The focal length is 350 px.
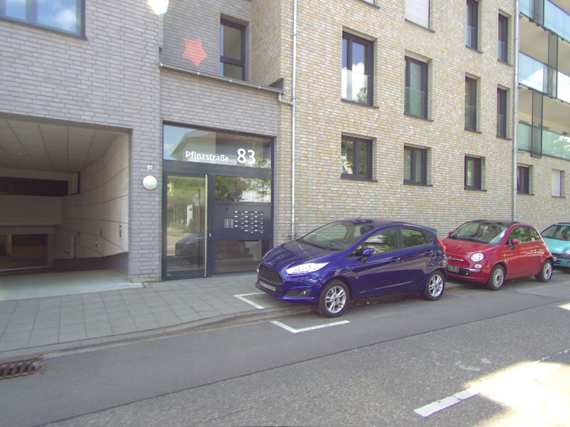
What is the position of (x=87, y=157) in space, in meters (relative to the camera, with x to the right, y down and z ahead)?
(-7.68, -2.10, 13.43)

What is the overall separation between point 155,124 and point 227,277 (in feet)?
11.4

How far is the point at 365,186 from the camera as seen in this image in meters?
10.4

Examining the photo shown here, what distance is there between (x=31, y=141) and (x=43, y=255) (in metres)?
19.0

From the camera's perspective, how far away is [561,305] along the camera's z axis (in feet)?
20.9

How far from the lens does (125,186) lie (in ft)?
24.8

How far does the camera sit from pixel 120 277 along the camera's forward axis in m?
7.27

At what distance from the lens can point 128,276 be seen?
7.19m

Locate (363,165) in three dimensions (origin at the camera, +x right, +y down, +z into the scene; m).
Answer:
(2.45, -1.42, 10.98)

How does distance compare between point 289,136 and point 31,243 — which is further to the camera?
point 31,243

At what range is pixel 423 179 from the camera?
479 inches

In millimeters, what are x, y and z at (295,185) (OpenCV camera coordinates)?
(267, -699, 9063)

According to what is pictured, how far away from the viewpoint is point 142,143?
7.07 metres

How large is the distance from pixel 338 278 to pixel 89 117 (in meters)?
5.42

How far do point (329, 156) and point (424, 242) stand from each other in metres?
3.95

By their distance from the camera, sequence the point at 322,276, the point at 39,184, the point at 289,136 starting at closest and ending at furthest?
the point at 322,276
the point at 289,136
the point at 39,184

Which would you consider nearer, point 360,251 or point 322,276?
point 322,276

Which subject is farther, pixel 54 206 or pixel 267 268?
pixel 54 206

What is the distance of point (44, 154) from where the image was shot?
41.9 feet

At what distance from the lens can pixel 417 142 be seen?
11.7 metres

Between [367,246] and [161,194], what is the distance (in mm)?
4445

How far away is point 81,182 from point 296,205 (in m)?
11.9

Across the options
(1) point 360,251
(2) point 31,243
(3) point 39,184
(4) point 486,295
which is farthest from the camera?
(2) point 31,243
